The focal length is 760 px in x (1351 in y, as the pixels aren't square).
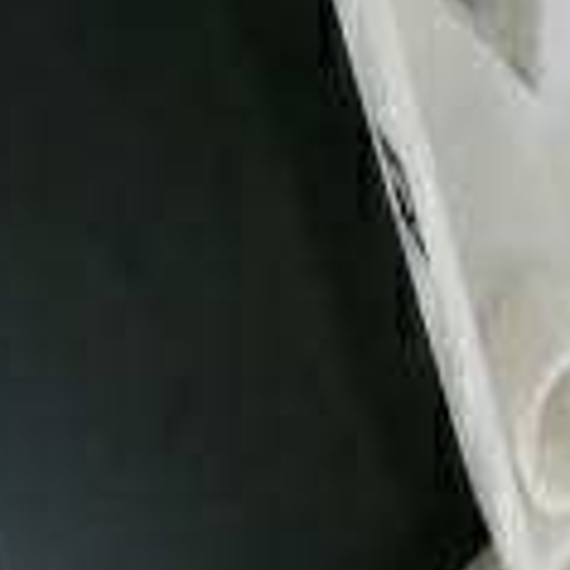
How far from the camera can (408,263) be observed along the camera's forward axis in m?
0.230

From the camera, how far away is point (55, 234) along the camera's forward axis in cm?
19.8

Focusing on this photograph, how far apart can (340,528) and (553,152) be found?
0.302 ft

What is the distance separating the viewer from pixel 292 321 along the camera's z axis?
22.4cm

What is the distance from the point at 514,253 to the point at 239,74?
9.1 cm

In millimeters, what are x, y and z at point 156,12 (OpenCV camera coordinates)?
(-33, -39, 191)

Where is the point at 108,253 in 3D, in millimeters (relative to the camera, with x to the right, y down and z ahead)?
(-48, -5, 204)

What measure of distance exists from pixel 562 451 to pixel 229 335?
10.2 centimetres

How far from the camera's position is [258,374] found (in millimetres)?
226

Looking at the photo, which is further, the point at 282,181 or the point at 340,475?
the point at 340,475

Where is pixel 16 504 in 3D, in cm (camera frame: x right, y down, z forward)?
(-7.6, 3.5, 21.5)

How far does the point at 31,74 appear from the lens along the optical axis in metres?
0.186

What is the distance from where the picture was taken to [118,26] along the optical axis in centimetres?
18.9

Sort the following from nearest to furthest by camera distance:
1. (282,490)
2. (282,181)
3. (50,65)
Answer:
(50,65) → (282,181) → (282,490)

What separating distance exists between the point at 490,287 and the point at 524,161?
0.024 meters

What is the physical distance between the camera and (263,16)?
19.9cm

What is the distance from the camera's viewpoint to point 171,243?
208mm

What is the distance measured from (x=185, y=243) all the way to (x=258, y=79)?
0.106 feet

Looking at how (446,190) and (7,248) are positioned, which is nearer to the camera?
(7,248)

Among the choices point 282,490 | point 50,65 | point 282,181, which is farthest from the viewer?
point 282,490

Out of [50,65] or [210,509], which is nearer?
[50,65]

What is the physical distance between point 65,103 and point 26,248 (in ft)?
0.081

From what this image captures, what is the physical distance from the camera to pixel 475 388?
21.3cm
